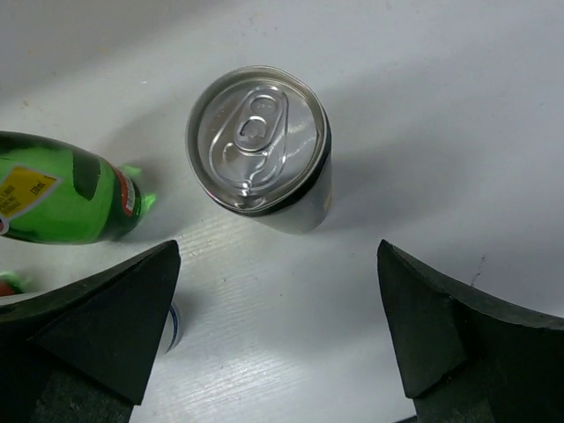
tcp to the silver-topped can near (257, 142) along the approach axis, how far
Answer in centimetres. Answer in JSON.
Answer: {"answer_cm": 1.6}
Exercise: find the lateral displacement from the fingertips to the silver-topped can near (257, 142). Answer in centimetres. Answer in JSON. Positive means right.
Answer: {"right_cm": -0.6}
